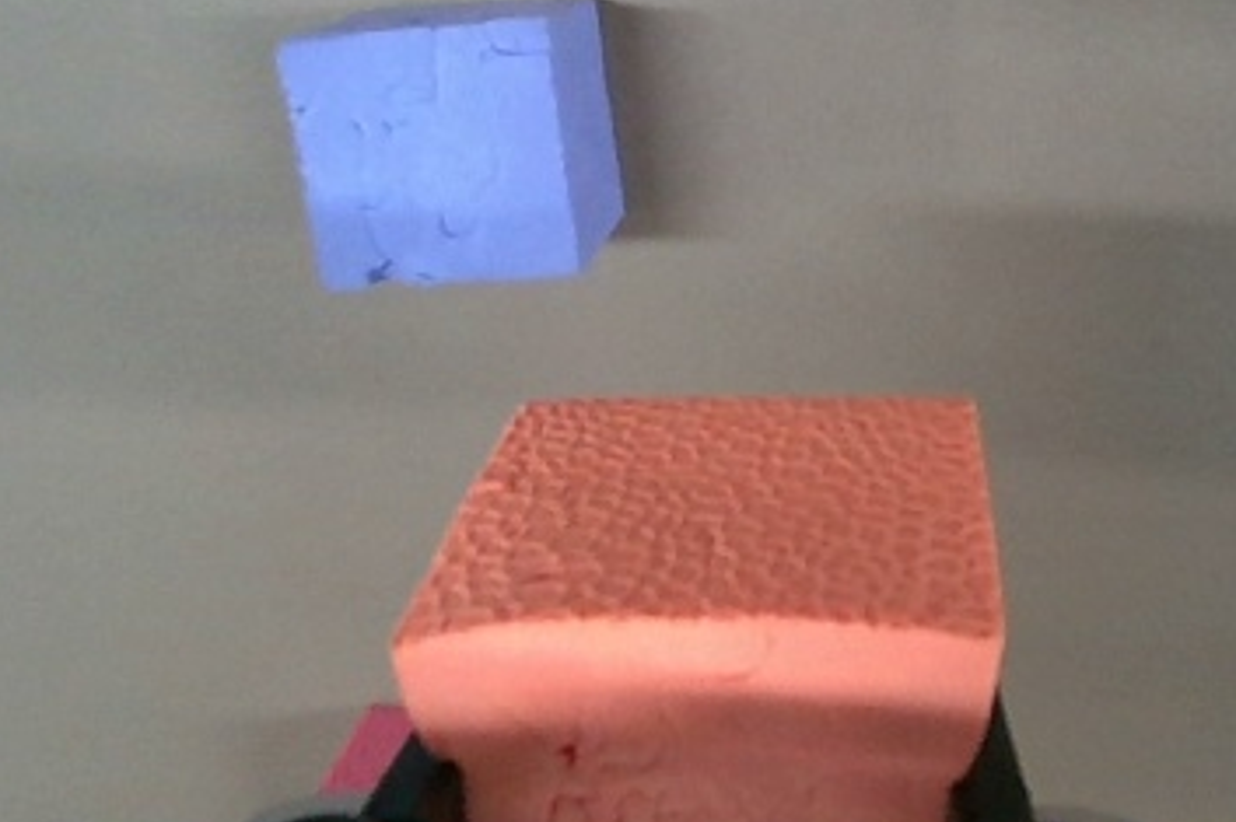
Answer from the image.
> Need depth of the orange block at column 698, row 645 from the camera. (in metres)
0.130 m
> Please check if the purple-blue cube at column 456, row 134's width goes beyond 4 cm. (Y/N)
Y
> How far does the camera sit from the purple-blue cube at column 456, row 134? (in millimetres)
303 mm
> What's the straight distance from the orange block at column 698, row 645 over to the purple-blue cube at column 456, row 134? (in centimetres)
19.7 cm
